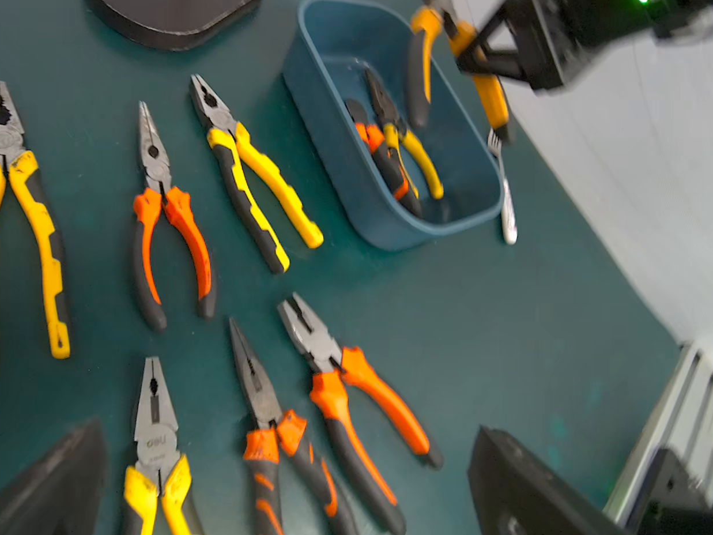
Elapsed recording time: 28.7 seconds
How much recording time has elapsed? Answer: The elapsed recording time is 28.7 seconds.
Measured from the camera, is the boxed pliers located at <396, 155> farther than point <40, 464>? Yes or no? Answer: Yes.
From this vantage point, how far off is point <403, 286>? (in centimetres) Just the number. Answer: 37.3
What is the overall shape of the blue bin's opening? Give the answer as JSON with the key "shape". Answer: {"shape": "rounded rectangle"}
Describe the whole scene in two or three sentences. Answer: Several pliers with orange, yellow and black handles are spread out on a dark green tabletop. A blue bin holds more pliers, and a dark robotic gripper is holding another pair above it. A fork lies on the table beside the bin, and a pale surface is visible on the right.
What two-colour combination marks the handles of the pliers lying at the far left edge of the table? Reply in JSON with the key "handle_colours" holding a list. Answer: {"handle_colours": ["yellow", "black"]}
